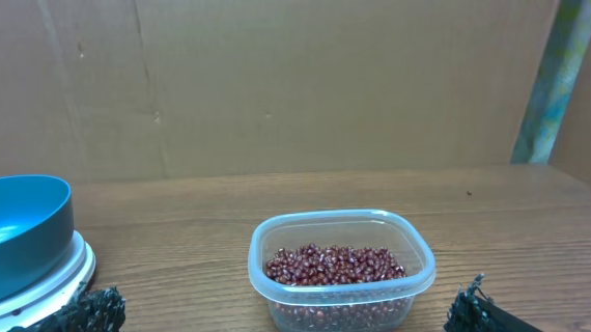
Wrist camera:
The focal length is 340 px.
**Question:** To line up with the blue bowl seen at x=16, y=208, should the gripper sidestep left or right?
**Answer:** left

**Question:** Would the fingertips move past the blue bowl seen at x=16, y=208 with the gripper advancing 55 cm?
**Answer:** yes

